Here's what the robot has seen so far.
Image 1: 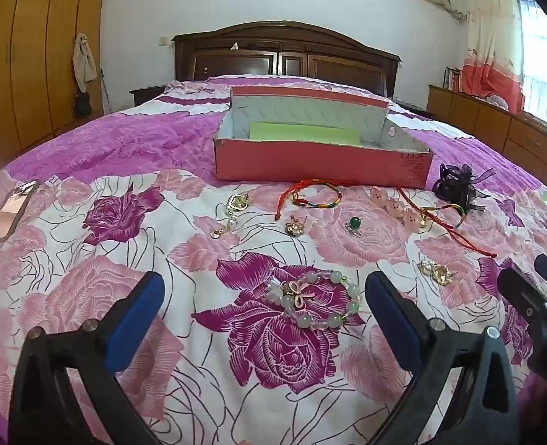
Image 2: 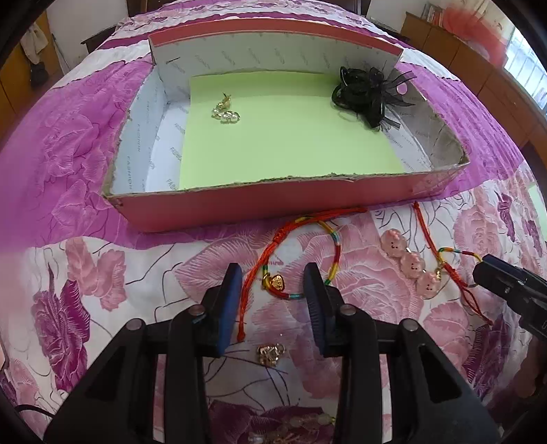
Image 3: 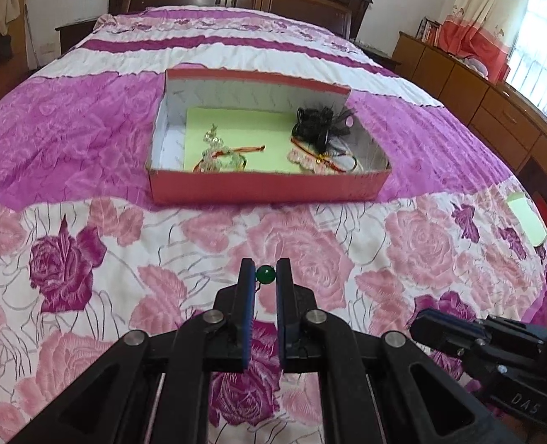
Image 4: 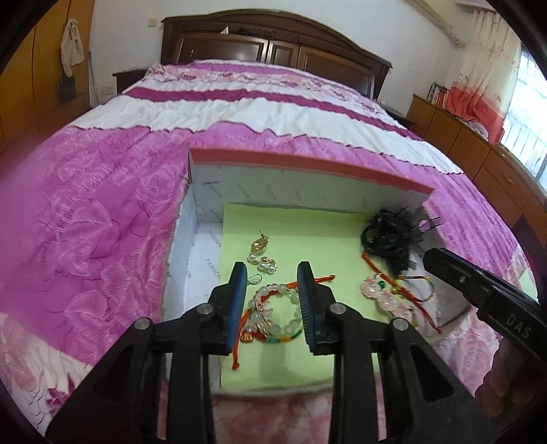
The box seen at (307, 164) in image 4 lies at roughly 172 mm from the camera.
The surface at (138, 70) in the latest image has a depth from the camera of 1044 mm.
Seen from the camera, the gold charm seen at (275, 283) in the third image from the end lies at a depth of 120 mm.
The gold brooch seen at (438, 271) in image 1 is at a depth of 154 mm.
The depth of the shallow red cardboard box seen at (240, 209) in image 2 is 113 mm.
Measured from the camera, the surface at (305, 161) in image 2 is 160 mm away.
